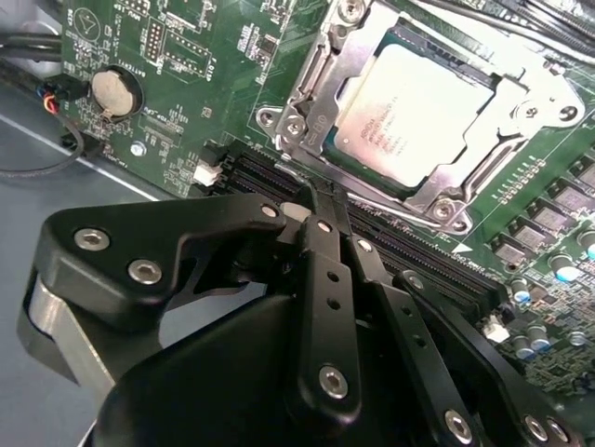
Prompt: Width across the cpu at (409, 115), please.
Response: ~4.5 centimetres

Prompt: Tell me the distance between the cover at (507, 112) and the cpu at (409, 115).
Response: ~3.2 centimetres

